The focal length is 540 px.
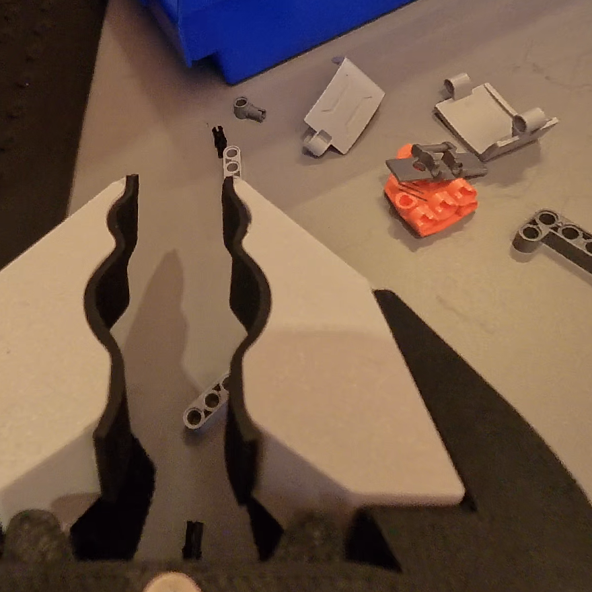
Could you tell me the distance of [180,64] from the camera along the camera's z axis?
0.268 metres

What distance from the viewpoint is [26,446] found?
0.211 ft

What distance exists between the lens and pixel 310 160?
0.234m

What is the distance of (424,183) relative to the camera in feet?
0.716

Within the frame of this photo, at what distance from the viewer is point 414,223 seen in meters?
0.206

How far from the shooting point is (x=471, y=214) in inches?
8.54

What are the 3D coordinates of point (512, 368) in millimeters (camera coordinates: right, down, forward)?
(64, 20, 192)

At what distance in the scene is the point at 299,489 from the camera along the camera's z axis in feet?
0.239

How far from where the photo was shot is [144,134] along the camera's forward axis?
0.249m

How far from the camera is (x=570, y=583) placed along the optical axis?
0.217ft
